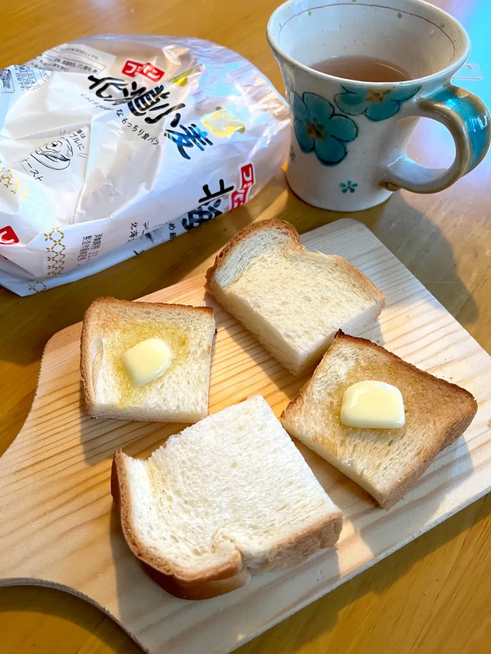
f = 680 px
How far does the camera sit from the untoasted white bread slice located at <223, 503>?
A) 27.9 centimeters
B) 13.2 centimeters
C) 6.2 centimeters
A) 27.9 centimeters
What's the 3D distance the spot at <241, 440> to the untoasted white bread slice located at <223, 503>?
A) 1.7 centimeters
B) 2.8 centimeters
B) 2.8 centimeters
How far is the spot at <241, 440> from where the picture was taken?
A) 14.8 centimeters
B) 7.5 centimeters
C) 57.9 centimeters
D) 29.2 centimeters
D) 29.2 centimeters
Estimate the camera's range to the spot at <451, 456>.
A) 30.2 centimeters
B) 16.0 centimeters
A) 30.2 centimeters
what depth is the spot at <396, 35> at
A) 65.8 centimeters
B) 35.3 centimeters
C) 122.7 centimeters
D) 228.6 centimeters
B) 35.3 centimeters
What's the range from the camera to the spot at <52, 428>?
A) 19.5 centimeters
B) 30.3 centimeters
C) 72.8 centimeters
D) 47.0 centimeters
B) 30.3 centimeters
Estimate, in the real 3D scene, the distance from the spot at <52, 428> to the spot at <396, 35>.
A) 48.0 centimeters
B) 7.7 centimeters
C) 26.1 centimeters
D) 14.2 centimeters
C) 26.1 centimeters
